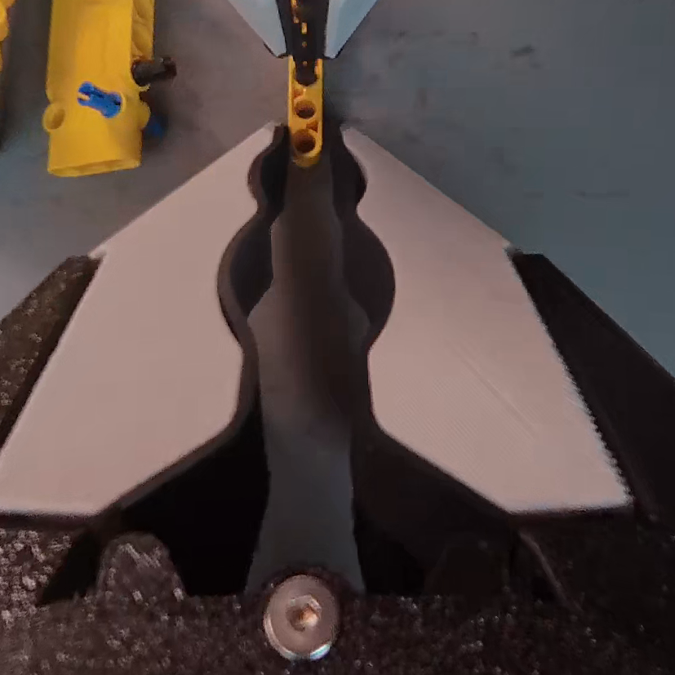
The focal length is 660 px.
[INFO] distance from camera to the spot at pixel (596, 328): 87 millimetres
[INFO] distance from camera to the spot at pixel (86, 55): 136 millimetres
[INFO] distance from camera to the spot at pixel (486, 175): 150 millimetres
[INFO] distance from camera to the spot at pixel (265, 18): 116 millimetres
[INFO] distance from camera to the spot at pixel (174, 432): 74 millimetres
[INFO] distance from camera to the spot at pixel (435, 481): 72 millimetres
